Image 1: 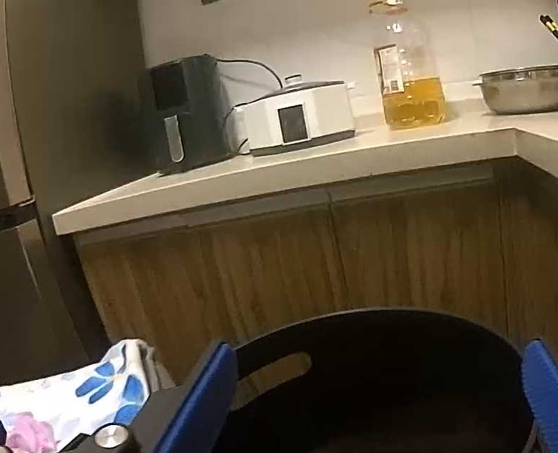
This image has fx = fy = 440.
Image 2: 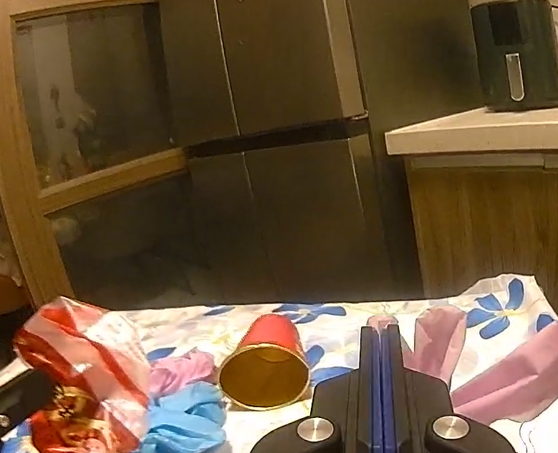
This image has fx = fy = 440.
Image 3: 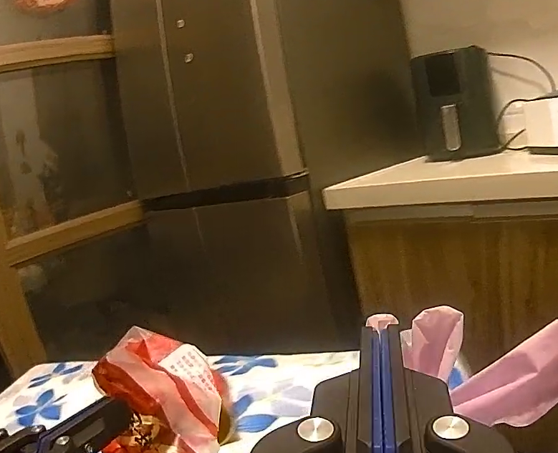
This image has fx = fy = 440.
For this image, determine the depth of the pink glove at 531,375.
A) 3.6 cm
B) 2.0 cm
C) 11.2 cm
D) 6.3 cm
C
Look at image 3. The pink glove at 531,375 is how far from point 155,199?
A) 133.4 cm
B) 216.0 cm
A
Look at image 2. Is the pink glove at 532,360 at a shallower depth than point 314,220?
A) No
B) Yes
B
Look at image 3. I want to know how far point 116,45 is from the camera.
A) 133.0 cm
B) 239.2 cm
A
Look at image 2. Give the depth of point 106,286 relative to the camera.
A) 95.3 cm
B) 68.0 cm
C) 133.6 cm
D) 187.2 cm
C
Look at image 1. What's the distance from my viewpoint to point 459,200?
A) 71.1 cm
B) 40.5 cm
A
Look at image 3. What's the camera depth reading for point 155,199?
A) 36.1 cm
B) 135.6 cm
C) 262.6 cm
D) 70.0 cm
B
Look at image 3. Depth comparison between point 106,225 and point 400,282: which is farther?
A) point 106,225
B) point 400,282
A
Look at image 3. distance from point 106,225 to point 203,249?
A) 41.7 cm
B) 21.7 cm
A
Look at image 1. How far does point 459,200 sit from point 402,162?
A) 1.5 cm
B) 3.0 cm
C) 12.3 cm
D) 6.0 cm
C
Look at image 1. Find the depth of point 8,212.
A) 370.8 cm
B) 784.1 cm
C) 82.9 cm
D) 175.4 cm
C
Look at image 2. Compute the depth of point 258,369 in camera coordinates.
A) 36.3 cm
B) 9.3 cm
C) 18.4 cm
A
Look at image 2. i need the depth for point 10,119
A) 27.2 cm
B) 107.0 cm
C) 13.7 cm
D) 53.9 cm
B
